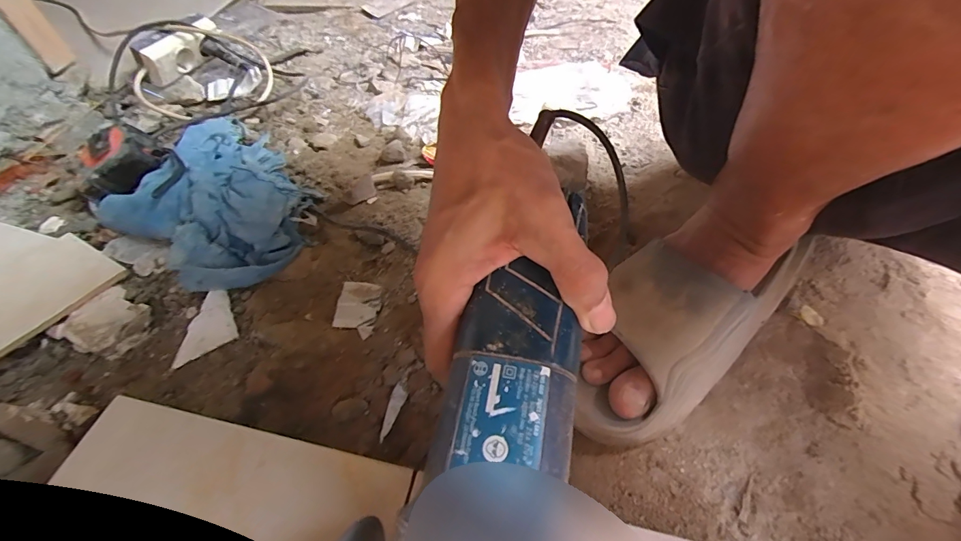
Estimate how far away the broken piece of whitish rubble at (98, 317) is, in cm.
38.9
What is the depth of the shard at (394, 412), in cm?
35.3
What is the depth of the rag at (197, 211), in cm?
48.2
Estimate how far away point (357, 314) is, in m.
0.415
